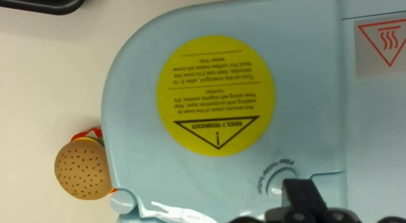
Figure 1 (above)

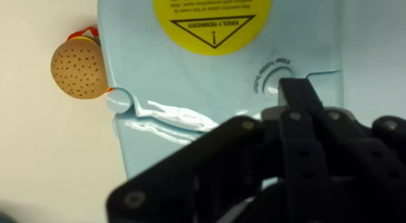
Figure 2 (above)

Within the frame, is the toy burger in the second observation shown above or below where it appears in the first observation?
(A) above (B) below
(A) above
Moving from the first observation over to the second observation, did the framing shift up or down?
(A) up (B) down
(B) down
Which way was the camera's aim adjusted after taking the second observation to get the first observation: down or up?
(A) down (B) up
(B) up
